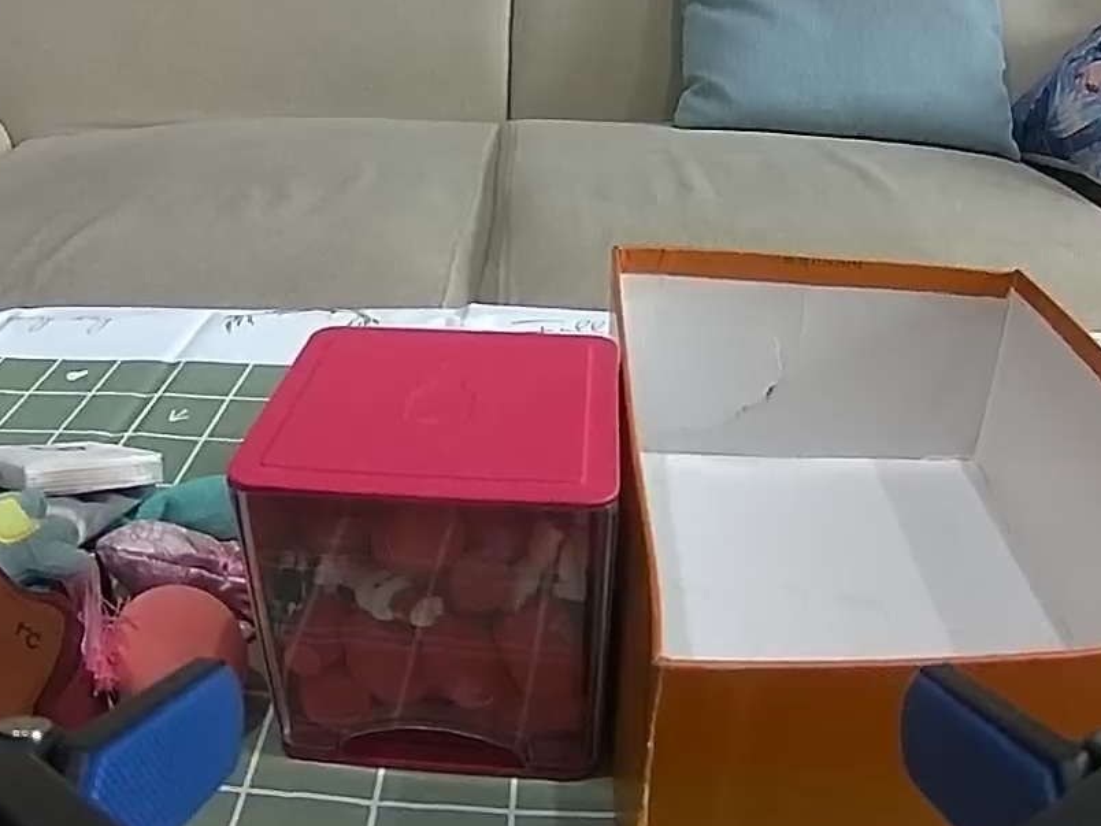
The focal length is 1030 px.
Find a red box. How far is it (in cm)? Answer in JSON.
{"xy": [427, 489], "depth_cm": 29.0}
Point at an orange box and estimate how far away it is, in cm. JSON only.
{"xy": [877, 471], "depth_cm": 52.4}
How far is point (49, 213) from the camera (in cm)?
89.1
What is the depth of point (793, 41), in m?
1.15
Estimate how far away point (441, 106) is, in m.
1.30
